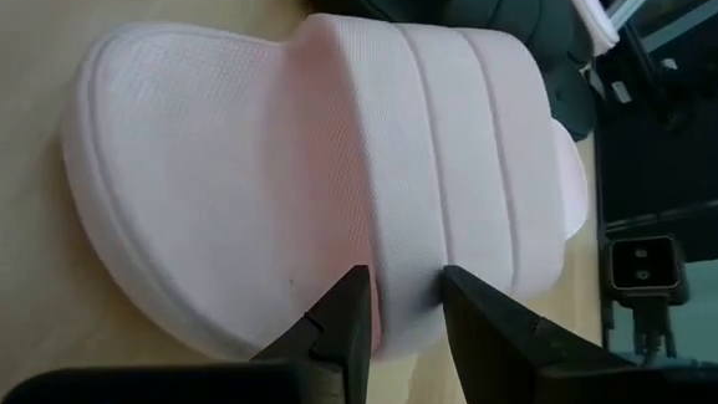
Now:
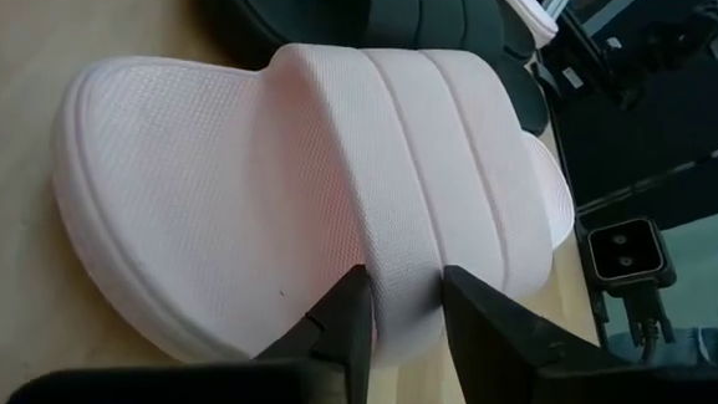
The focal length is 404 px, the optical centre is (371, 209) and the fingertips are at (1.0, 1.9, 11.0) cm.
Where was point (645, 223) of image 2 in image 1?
[668, 240]
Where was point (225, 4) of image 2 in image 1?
out of view
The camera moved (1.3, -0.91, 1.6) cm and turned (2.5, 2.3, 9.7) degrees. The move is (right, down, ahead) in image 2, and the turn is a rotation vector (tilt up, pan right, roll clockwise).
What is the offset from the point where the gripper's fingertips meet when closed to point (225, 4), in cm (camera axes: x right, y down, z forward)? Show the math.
In image 1: out of view, so can't triangulate
Depth ~ 14.1 cm
Right of the camera = (x - centre x) * depth / focal length = (225 - 371) * 14.1 / 404 = -5.1 cm
Down from the camera = (y - centre y) * depth / focal length = (4 - 209) * 14.1 / 404 = -7.2 cm
Offset = (right, down, depth) - fingertips = (-5.1, -7.2, 14.1) - (1.0, 1.9, 11.0) = (-6.1, -9.1, 3.1) cm
Between the fingers? no
